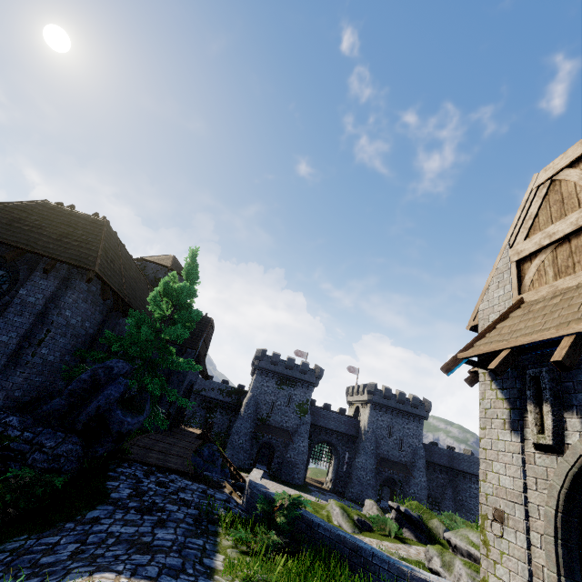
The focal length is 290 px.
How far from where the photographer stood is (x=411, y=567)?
6348 millimetres

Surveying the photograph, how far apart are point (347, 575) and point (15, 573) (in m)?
6.04

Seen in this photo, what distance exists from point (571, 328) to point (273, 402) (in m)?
46.0

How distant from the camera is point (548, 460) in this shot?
454cm

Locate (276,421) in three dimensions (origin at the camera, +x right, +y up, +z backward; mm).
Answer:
(-2193, -20306, -45281)

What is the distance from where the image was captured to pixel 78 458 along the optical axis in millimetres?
9164

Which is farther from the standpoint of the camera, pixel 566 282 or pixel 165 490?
pixel 165 490

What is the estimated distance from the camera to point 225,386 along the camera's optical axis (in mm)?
48250

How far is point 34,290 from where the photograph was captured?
34.8 ft

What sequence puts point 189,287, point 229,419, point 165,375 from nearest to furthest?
point 189,287
point 165,375
point 229,419

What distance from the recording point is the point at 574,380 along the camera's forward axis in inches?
179

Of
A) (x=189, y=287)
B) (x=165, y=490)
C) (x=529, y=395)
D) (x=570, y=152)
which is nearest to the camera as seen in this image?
(x=529, y=395)

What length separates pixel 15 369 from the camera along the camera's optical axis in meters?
9.77

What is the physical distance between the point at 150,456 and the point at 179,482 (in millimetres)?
2917

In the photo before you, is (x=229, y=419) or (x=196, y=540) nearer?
(x=196, y=540)

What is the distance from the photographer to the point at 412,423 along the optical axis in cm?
4897

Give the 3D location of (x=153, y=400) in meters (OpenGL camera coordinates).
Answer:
(-6.16, -4.90, -13.02)

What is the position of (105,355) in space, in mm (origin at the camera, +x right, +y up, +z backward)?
(-8063, -2780, -12617)

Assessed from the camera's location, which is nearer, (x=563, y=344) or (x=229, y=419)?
(x=563, y=344)

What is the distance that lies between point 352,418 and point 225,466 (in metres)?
35.8

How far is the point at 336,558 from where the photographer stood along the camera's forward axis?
6.65 m

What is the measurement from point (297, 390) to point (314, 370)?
4228mm

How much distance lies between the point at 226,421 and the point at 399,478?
2856cm
